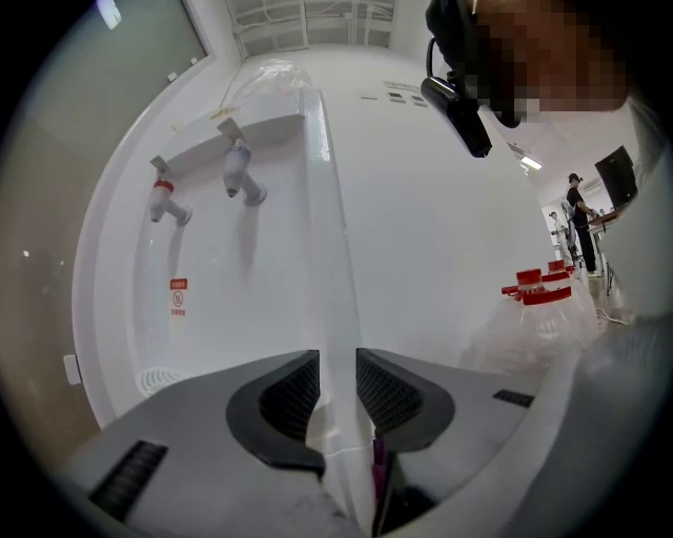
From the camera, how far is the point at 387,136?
0.651 ft

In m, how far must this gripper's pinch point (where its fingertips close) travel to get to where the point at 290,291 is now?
0.068

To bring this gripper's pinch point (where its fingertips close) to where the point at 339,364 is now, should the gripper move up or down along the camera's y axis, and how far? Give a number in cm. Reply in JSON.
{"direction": "down", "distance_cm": 2.4}

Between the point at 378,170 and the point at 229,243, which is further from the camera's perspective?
the point at 378,170

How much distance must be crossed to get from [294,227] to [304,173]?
0.225ft

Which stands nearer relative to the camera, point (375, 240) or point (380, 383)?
point (380, 383)

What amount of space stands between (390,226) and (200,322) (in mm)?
236

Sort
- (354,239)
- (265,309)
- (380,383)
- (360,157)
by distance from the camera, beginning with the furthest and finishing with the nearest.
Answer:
(360,157) → (354,239) → (265,309) → (380,383)

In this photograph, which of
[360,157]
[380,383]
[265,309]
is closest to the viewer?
[380,383]

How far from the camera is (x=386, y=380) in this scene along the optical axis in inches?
2.74

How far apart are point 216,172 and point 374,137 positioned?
0.788 ft

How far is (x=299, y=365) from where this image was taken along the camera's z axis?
0.274ft

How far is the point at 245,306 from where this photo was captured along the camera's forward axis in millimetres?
140

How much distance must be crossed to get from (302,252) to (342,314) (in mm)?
70

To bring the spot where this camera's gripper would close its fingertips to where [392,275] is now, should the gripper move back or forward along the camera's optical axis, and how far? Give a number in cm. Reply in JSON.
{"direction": "forward", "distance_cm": 4.5}

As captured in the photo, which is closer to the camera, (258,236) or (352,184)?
(258,236)

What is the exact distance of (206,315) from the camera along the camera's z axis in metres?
0.139

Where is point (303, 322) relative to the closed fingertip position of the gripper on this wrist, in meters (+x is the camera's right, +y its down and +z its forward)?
(-0.038, -0.006, 0.026)

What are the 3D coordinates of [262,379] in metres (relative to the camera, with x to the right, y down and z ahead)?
(-0.035, 0.052, 0.061)

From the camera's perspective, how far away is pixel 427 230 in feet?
0.548

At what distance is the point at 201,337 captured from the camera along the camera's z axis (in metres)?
0.134

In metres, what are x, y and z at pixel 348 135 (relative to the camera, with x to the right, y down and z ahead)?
(0.018, -0.205, 0.199)

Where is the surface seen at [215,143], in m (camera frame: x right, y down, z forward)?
(-0.163, -0.169, 0.147)

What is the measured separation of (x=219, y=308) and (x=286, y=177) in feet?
0.536

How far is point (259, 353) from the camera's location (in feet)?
0.430

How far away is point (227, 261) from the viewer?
0.491 ft

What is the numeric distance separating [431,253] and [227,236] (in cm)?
22.8
